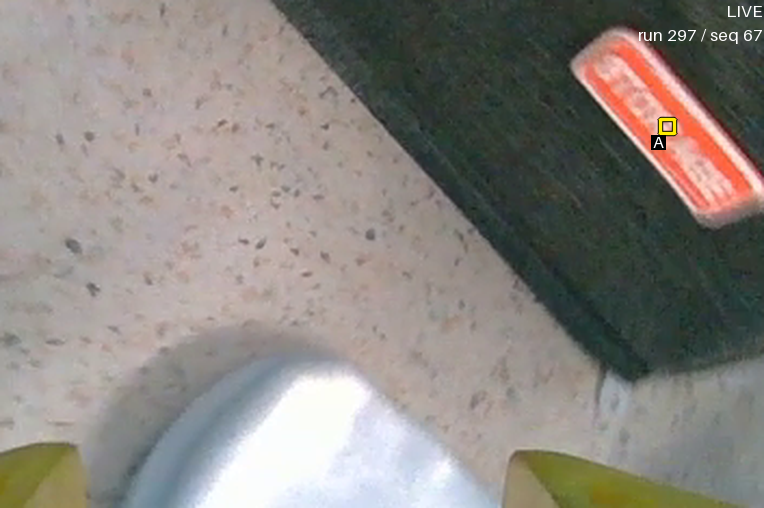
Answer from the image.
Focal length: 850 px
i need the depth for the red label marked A ~178 mm
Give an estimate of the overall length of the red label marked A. ~49 mm
